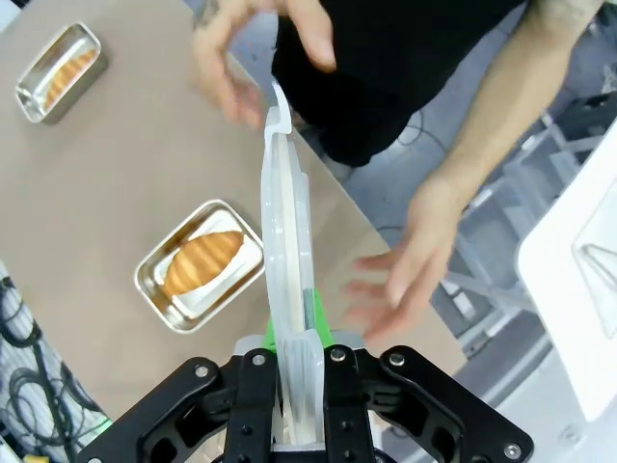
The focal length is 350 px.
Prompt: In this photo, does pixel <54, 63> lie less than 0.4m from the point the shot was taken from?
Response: no

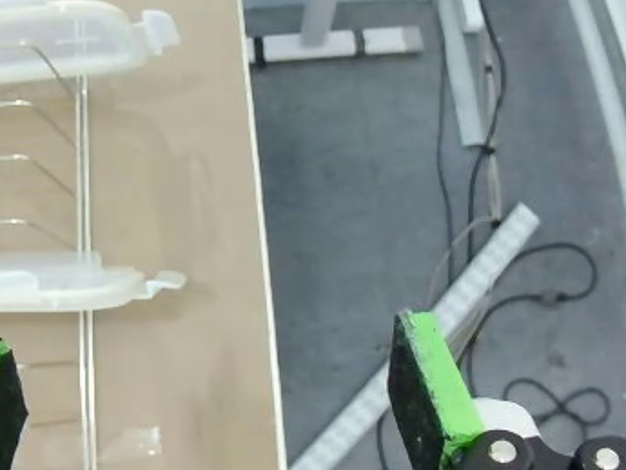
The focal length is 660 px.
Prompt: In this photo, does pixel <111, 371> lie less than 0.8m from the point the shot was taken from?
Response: yes

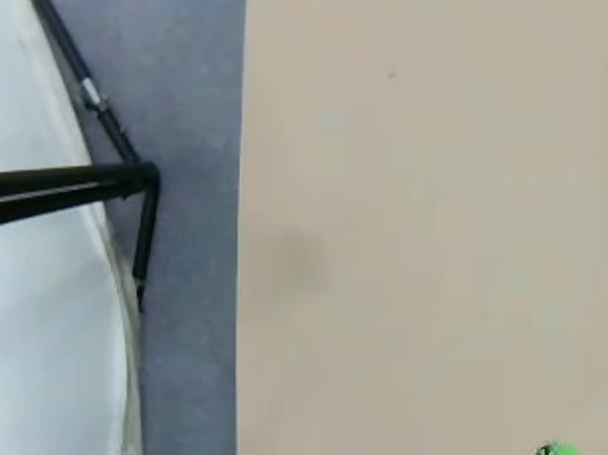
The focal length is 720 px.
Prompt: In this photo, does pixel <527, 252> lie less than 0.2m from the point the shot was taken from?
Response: no

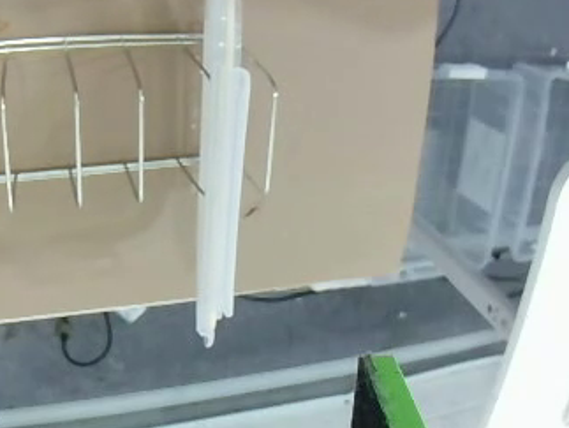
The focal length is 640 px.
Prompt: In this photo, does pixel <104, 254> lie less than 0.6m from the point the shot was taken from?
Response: yes

